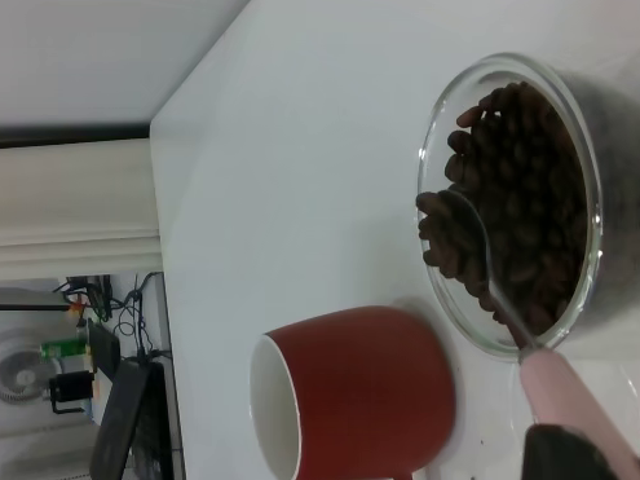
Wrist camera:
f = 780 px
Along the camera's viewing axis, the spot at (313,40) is 520mm out.
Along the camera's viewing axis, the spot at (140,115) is 958mm out.
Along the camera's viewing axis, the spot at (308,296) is 569mm out.
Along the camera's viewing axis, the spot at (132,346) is 1713mm out.
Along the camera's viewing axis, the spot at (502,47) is 344mm out.
